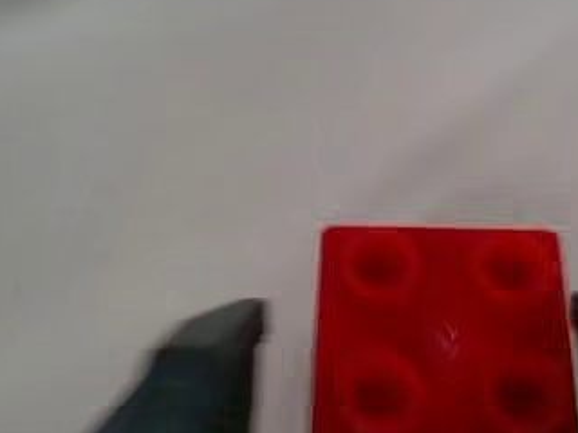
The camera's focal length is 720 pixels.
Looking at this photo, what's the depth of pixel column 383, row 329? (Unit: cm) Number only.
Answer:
9.0
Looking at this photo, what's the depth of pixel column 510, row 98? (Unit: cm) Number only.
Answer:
15.6
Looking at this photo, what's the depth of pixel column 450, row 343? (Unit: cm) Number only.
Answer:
8.8
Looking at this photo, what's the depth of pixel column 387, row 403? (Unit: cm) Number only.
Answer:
8.6
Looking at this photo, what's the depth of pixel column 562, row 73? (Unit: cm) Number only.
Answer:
15.9
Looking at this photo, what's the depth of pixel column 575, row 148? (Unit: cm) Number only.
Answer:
14.6
